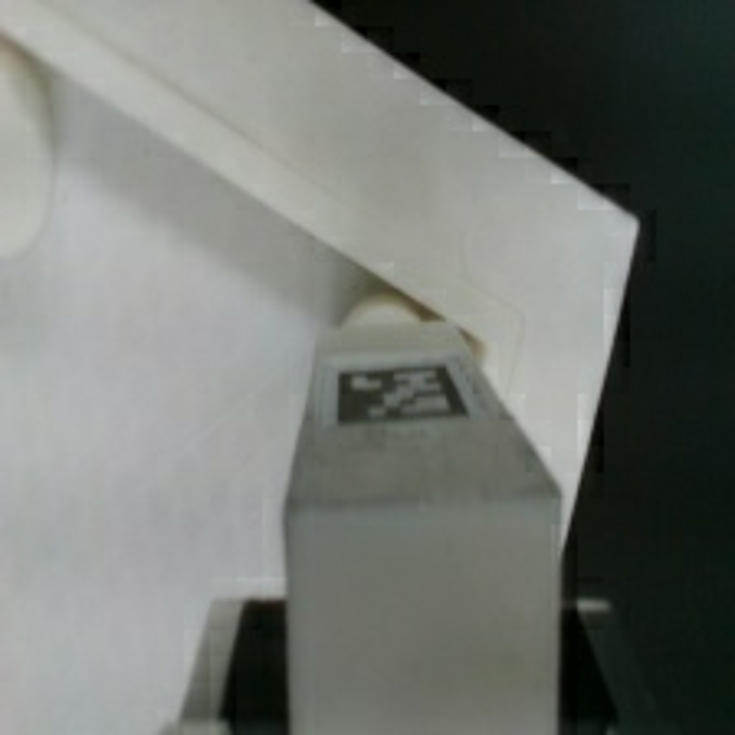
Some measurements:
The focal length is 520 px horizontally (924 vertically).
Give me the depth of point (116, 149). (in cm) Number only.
14.3
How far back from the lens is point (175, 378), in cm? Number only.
14.9
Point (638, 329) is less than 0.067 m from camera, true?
No.
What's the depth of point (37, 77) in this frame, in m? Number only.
0.138
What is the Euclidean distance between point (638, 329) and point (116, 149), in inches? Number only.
5.9
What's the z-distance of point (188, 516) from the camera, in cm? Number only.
15.4
